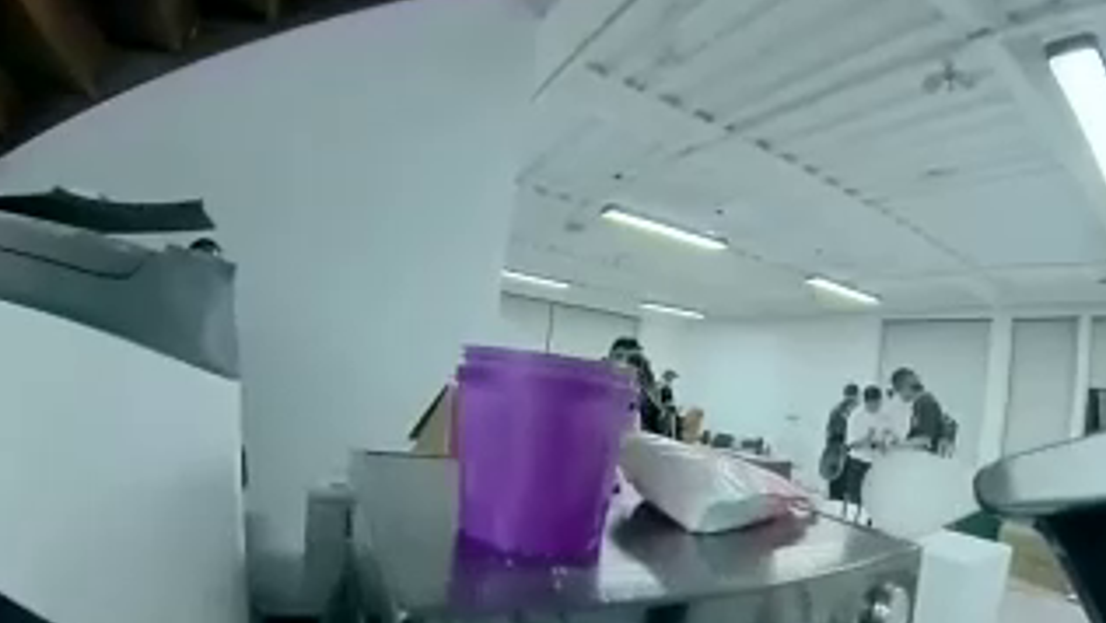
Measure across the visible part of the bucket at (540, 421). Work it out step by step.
Real size ≈ 13.1 cm
Edges: (461, 446), (614, 465)
Size in pixels = √((614 − 461)² + (465 − 446)²) = 154 px
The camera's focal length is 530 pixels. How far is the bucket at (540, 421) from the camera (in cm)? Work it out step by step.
Depth = focal length × real size / size in pixels = 530 × 13.1 / 154 = 45.1 cm
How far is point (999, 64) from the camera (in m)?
1.549
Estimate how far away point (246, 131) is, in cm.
129.7
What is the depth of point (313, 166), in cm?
142.9
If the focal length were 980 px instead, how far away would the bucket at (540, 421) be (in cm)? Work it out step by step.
Depth = focal length × real size / size in pixels = 980 × 13.1 / 154 = 83.4 cm
